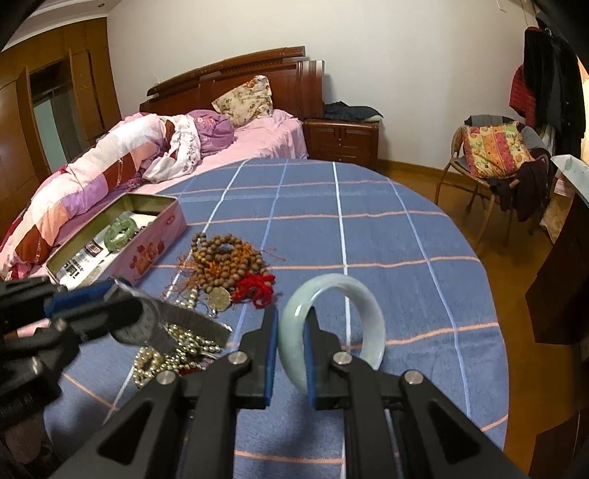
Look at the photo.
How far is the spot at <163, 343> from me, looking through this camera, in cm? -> 11.9 cm
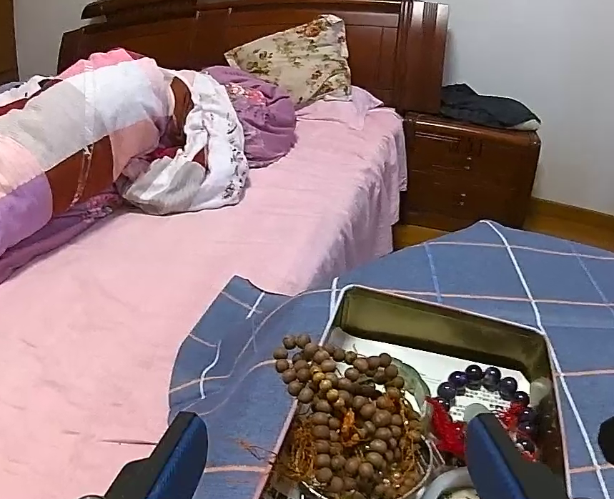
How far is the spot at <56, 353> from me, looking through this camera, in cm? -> 50.9 cm
